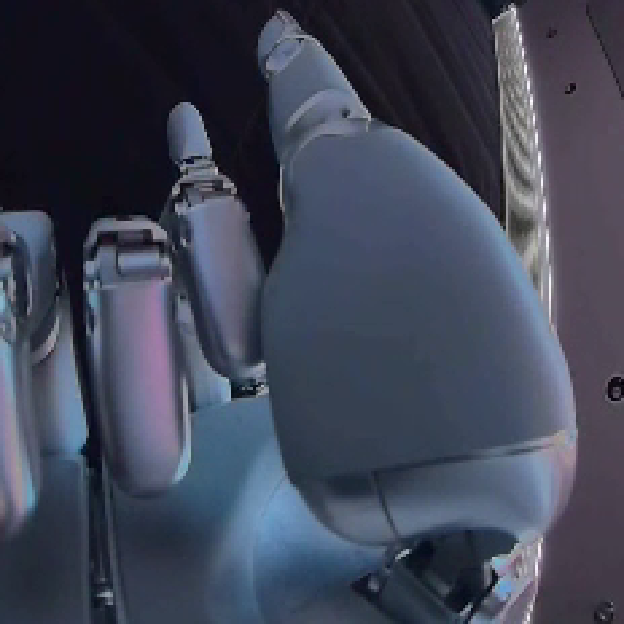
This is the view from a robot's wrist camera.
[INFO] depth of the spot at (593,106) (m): 1.45
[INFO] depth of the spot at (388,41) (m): 1.20
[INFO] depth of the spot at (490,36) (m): 2.25
